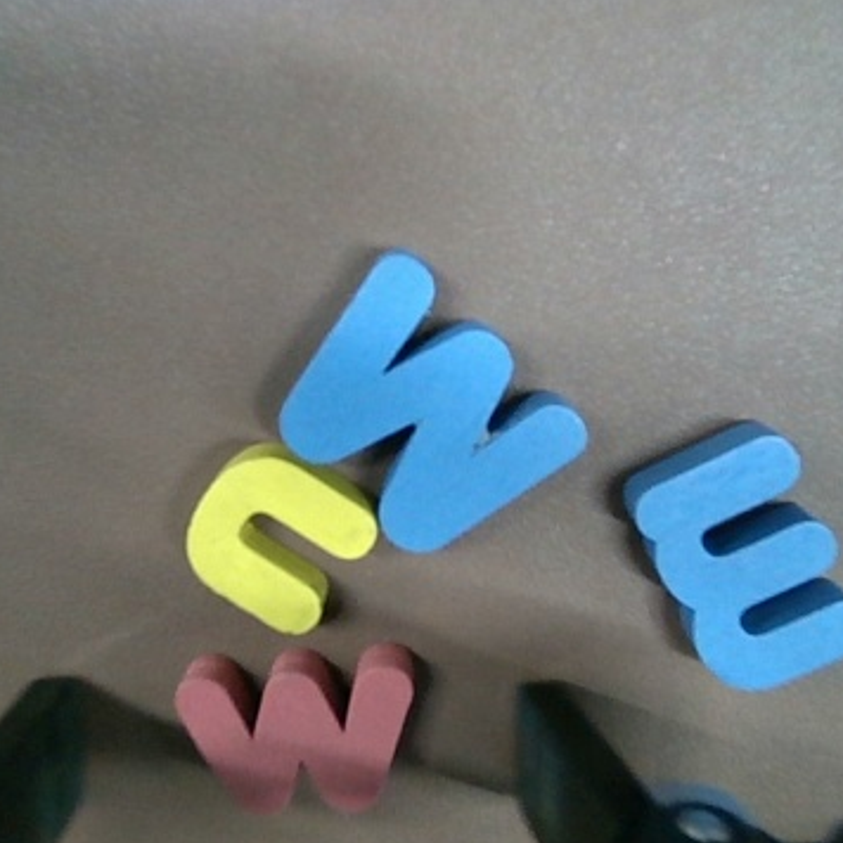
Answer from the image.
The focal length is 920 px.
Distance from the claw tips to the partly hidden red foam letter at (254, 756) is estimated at 0.8 inches.
